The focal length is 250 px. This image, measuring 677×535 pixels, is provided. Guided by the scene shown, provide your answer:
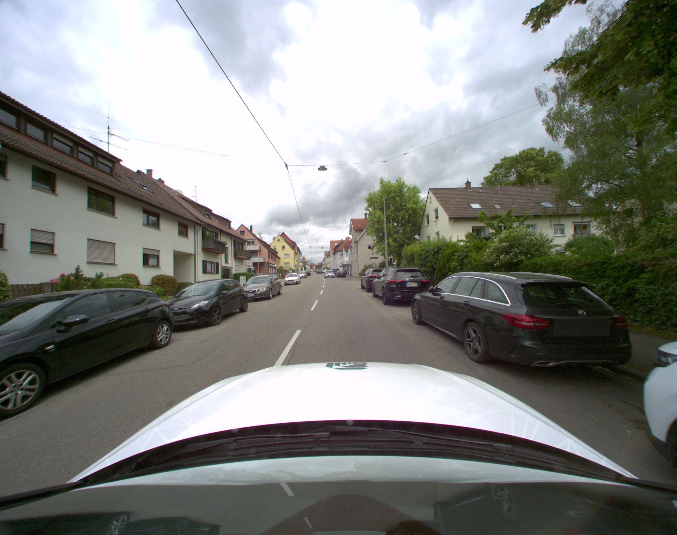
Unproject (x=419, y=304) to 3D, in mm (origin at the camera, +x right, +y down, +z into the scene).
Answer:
(2076, 1041, 6918)

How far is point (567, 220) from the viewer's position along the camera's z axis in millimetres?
27386

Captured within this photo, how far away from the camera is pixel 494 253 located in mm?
9655

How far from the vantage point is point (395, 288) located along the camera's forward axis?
10066mm

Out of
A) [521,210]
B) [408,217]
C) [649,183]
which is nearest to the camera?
[649,183]

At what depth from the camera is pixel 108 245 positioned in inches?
564

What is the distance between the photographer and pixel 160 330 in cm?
572

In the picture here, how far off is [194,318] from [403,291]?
23.9ft

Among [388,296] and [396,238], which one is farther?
[396,238]

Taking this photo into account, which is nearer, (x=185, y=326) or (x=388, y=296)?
(x=185, y=326)

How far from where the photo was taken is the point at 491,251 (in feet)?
32.1

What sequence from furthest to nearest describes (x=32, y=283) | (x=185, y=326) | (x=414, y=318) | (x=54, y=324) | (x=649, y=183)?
(x=649, y=183), (x=32, y=283), (x=185, y=326), (x=414, y=318), (x=54, y=324)

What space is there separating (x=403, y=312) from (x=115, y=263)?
650 inches

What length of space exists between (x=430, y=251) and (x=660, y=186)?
14.3m

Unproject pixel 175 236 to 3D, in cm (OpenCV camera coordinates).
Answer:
(-1350, -235, 2045)

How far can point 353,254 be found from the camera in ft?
187

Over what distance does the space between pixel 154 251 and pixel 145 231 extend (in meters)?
1.56

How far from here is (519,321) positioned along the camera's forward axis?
334 centimetres

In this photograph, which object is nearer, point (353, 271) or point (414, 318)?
point (414, 318)

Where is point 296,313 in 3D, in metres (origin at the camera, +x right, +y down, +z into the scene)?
(-1.61, 1.61, 8.65)

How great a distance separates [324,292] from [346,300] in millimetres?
4914

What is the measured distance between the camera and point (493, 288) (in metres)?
4.03

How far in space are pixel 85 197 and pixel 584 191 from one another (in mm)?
32938
